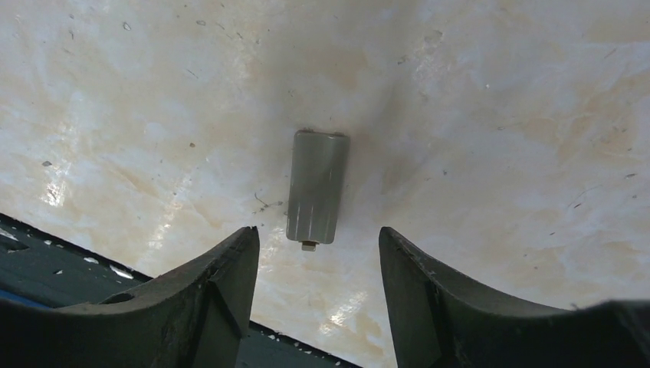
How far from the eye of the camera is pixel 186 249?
187 mm

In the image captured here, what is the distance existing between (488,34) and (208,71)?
107mm

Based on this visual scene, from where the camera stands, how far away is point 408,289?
0.309 ft

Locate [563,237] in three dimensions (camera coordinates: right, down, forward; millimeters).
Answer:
(123, 26, 169)

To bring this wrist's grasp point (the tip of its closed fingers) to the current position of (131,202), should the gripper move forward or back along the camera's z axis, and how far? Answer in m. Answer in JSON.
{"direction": "forward", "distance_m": 0.021}

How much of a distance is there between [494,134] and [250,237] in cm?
11.0

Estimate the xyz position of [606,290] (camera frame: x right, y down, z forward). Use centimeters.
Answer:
(16.2, 6.0, 18.9)

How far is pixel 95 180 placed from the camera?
0.534 feet

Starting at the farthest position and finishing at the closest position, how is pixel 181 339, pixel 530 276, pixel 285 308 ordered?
pixel 285 308, pixel 530 276, pixel 181 339

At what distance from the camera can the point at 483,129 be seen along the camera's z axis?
0.139 m

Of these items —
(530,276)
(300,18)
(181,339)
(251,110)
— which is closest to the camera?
(181,339)

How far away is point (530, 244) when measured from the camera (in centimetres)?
17.2

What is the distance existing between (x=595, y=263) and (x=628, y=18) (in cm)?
12.6

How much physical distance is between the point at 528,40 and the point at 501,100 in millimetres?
23

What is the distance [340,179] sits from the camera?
0.501 ft

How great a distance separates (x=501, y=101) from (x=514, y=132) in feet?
0.052

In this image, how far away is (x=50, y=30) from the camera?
0.409ft

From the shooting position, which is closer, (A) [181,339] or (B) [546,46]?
(A) [181,339]

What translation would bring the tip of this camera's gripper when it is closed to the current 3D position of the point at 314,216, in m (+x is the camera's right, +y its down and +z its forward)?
(-0.001, -0.006, 0.012)

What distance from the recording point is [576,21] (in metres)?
0.115

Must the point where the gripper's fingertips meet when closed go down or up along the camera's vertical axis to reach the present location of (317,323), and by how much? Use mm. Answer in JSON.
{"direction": "down", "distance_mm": 70}

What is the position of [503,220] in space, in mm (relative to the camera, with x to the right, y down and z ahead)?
(89, 17, 165)

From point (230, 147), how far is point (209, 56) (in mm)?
39

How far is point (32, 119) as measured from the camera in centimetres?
14.6

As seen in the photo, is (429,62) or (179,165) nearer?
(429,62)

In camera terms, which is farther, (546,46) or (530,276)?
(530,276)

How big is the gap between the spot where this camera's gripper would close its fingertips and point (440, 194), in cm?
6.2
